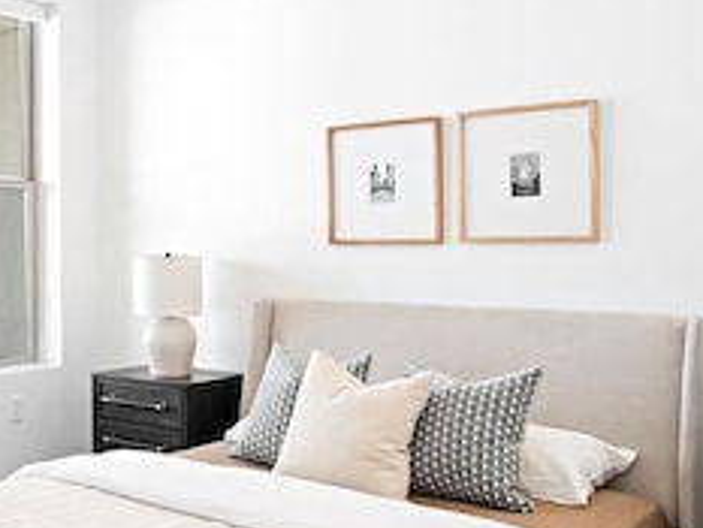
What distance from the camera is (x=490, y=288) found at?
3.85 metres

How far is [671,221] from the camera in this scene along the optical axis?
3.55m

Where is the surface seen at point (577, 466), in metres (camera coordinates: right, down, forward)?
(0.65, 0.61, 3.20)

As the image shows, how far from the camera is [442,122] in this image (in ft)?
12.9

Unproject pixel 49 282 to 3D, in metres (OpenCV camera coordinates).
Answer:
(-1.48, 0.09, 4.67)

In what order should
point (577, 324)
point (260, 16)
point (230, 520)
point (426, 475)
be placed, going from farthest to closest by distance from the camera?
point (260, 16) → point (577, 324) → point (426, 475) → point (230, 520)

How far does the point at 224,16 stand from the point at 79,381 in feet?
6.21

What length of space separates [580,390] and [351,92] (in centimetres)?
147

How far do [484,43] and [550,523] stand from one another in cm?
180

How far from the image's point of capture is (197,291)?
426 centimetres

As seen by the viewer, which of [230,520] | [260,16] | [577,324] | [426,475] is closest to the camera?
[230,520]

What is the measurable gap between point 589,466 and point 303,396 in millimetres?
889

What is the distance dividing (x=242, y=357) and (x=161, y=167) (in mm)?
991

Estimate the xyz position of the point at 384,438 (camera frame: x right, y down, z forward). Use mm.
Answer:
(82, 517, 3005)

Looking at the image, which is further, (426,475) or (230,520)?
(426,475)

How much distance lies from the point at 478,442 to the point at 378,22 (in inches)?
71.7

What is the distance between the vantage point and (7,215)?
15.1 feet

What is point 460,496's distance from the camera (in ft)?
9.88

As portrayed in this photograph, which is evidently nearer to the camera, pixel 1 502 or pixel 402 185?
pixel 1 502

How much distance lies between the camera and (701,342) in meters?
3.48

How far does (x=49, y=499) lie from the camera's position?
8.57 feet

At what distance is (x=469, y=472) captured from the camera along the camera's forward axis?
9.84 feet
